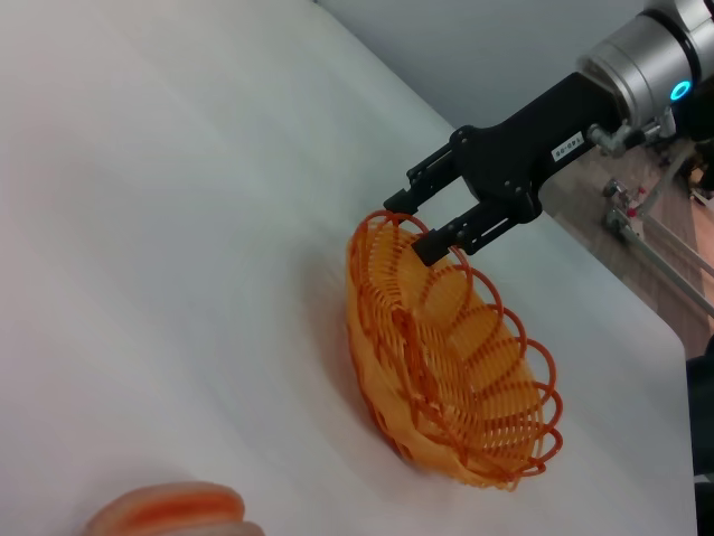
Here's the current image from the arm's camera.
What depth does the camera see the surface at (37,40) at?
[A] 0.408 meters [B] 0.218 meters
[A] 0.408 meters
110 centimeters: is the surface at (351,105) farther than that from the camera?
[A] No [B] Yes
[A] No
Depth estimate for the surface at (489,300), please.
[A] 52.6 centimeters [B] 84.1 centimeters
[A] 52.6 centimeters
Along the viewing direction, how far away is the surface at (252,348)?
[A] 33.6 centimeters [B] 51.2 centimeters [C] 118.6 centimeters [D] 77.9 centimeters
[A] 33.6 centimeters
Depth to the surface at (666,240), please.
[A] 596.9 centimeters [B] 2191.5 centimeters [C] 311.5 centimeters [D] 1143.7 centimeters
[C] 311.5 centimeters
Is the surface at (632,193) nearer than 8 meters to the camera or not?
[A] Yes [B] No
[A] Yes
